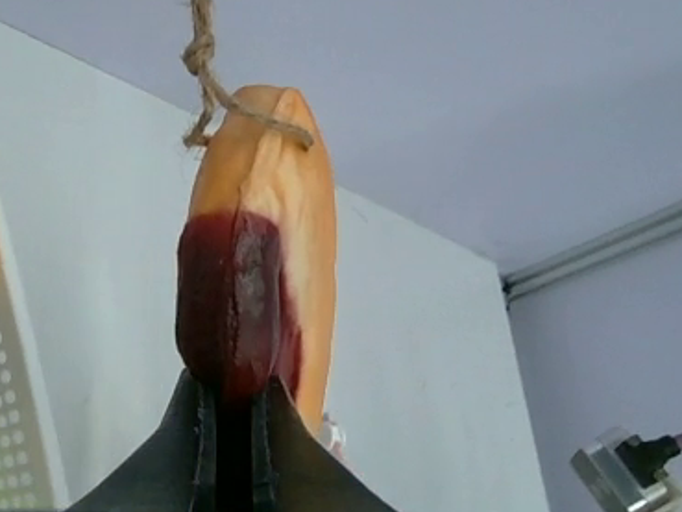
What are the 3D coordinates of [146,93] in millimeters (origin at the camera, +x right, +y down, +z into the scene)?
(-180, -150, 659)

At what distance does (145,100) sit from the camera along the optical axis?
2.141ft

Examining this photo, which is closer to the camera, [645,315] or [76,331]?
[76,331]

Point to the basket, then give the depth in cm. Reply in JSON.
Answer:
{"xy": [10, 387], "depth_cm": 37.7}

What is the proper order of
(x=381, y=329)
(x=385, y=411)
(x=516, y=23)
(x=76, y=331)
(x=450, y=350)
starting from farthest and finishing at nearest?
(x=450, y=350), (x=381, y=329), (x=385, y=411), (x=516, y=23), (x=76, y=331)

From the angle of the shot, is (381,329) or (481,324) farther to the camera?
(481,324)

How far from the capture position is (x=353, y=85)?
689 mm

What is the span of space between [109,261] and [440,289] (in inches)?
18.56

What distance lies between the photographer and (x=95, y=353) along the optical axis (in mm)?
507

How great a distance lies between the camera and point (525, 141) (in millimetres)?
803

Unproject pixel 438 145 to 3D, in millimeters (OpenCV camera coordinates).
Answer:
(101, -116, 790)

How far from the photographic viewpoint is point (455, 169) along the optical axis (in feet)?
2.73

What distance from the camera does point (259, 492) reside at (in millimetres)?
85

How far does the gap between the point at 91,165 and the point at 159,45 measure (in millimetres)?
122

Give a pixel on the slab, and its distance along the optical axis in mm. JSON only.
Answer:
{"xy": [259, 220], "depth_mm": 125}

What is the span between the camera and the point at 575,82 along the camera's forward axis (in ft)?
2.38

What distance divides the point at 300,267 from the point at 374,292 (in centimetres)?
66.5

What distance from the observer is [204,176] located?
13.0 cm

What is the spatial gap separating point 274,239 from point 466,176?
2.443 ft
